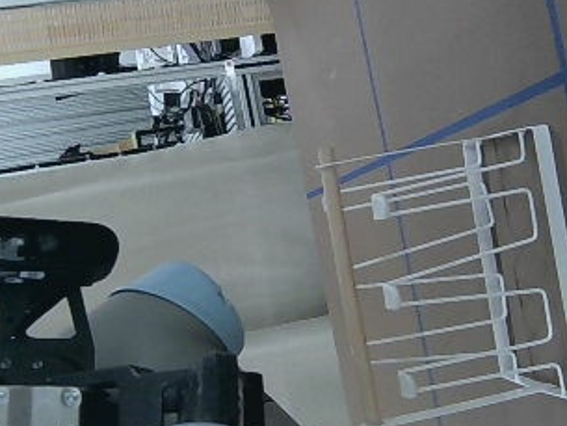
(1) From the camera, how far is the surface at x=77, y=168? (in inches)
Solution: Depth: 73.2 in.
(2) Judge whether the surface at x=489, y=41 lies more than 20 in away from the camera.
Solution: Yes.
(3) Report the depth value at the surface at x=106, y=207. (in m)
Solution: The camera is 1.868 m from the surface at x=106, y=207.
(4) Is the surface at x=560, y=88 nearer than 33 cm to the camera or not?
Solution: No.
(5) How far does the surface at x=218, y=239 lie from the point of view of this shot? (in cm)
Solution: Looks like 190.2 cm.
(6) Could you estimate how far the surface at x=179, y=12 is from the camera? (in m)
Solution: Maybe 1.764 m.
